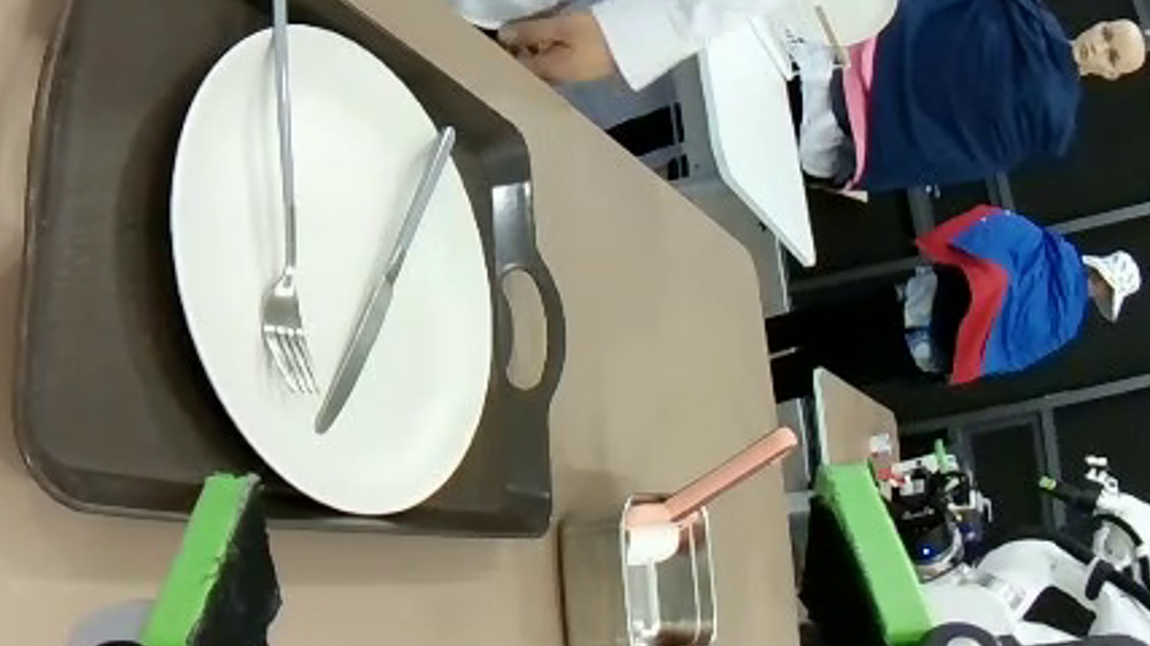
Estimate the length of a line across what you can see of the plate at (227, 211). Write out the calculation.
Actual span ≈ 25.6 cm
Edges: (262, 29), (400, 513)
Apparent span = √((400 − 262)² + (513 − 29)²) = 503 px
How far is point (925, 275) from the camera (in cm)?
312.2
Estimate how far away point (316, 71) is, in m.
0.509
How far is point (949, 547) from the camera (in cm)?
111.5
